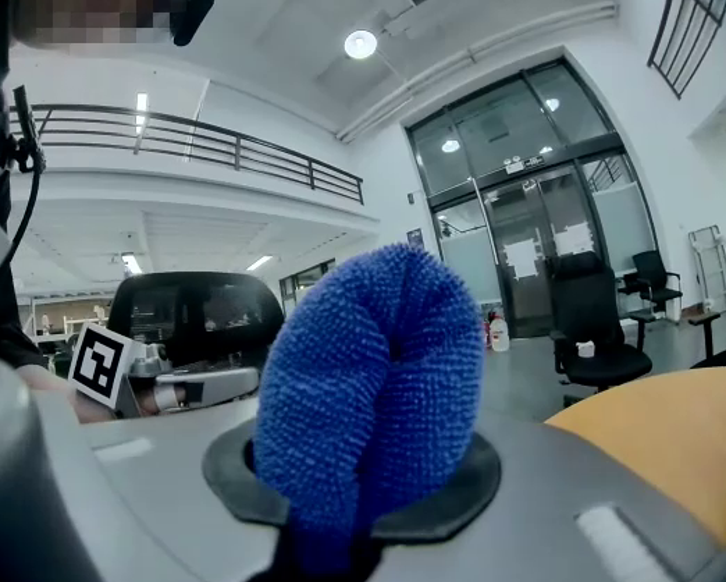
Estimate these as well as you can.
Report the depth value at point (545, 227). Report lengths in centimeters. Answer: 245.8
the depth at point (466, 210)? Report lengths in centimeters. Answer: 325.8
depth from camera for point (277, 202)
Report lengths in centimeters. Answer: 246.4
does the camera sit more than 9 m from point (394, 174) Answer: Nope.
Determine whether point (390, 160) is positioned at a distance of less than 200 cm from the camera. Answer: Nope.
